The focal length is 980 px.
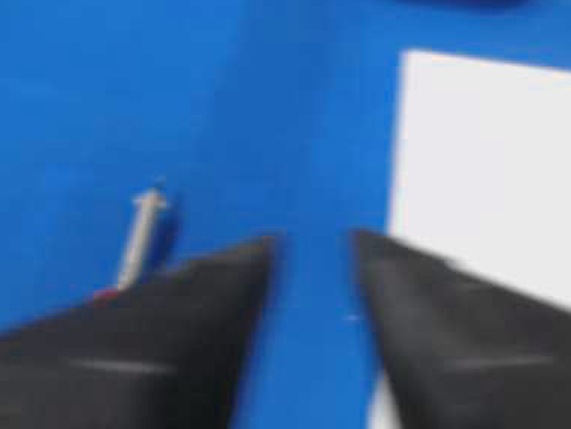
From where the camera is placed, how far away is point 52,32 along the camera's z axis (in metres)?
0.632

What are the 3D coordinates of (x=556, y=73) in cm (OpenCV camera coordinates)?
(17.5, -9.1, 62.4)

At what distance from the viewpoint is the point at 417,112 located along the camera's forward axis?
23.08 inches

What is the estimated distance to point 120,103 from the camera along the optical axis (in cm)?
58.4

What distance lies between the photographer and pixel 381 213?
0.526 meters

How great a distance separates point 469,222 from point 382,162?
2.54 inches

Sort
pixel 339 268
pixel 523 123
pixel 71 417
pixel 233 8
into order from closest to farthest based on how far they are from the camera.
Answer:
pixel 71 417, pixel 339 268, pixel 523 123, pixel 233 8

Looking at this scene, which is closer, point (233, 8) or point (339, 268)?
point (339, 268)

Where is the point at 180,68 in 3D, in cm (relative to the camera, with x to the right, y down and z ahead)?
(-6.5, -9.0, 61.0)

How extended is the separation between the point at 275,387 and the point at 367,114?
0.206 metres

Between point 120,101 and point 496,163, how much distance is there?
0.223 metres

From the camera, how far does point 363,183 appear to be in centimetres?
54.4

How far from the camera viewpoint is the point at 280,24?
653 mm

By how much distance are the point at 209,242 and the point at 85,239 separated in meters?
0.063

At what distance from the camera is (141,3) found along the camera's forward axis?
66.2cm

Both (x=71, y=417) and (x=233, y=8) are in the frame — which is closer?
(x=71, y=417)

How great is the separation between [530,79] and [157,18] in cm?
24.6

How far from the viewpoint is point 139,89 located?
59.3 centimetres

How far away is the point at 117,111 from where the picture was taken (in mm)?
578

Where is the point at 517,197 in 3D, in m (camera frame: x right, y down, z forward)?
(0.128, -0.010, 0.538)

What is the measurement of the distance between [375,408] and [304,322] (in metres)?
0.058

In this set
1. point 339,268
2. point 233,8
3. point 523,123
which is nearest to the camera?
point 339,268
